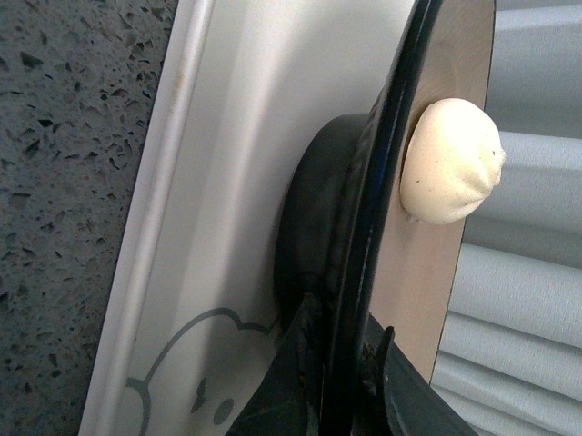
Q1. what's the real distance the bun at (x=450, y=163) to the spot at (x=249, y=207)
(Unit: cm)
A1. 8 centimeters

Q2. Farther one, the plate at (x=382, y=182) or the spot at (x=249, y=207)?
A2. the spot at (x=249, y=207)

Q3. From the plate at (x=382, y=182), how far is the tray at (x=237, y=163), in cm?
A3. 5 centimeters

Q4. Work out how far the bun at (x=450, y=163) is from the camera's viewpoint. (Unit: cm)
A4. 14 centimeters

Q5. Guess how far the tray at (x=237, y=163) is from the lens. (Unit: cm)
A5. 10 centimeters

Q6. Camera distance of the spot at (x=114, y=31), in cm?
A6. 7 centimeters

